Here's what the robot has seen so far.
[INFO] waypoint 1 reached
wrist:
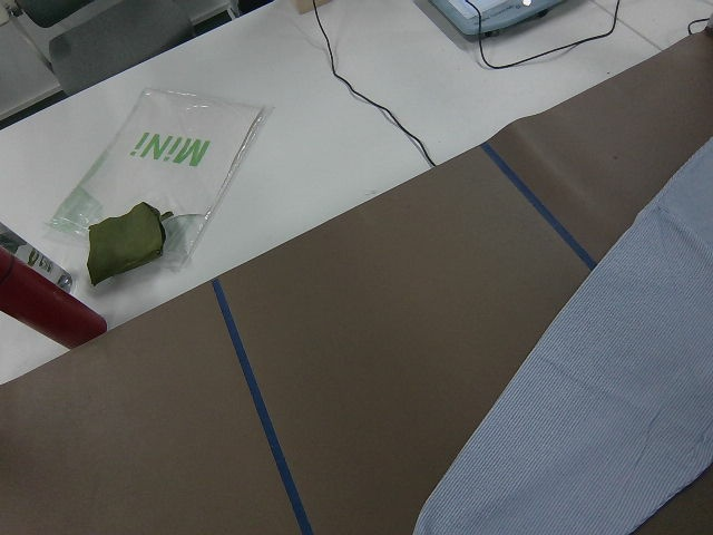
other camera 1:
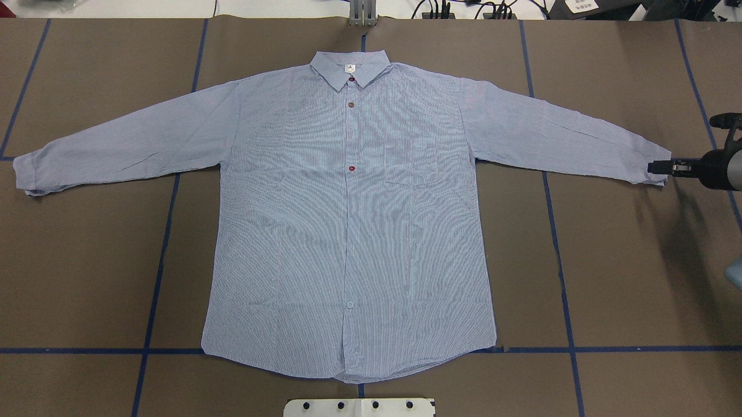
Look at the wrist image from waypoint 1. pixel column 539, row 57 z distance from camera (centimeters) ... 91
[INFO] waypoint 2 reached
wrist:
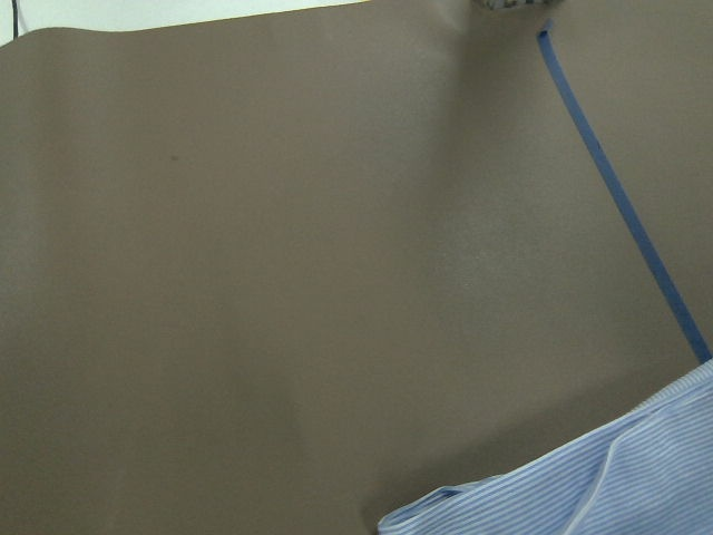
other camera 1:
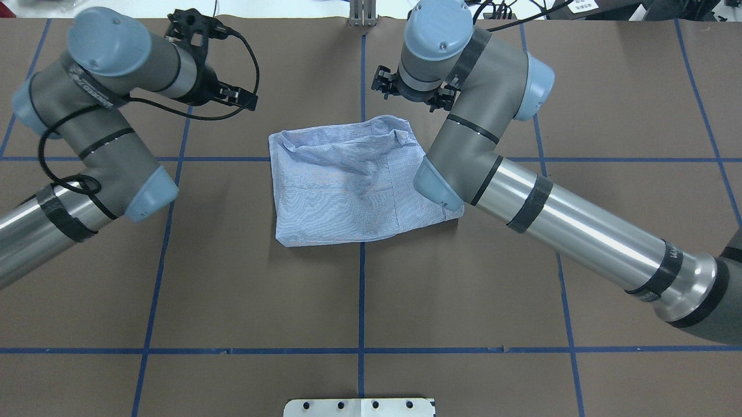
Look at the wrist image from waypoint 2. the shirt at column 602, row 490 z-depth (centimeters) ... 26
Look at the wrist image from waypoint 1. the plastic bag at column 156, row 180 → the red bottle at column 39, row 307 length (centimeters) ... 34
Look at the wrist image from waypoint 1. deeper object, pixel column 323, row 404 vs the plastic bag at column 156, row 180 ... plastic bag at column 156, row 180
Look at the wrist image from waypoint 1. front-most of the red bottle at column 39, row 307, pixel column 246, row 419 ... pixel column 246, row 419
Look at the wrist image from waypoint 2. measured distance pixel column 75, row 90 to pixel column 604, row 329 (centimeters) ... 37
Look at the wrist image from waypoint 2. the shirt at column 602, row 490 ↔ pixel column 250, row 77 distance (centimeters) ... 33
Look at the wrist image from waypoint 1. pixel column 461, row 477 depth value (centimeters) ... 50
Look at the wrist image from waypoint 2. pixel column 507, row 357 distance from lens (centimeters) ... 29
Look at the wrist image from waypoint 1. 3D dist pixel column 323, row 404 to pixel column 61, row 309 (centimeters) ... 40
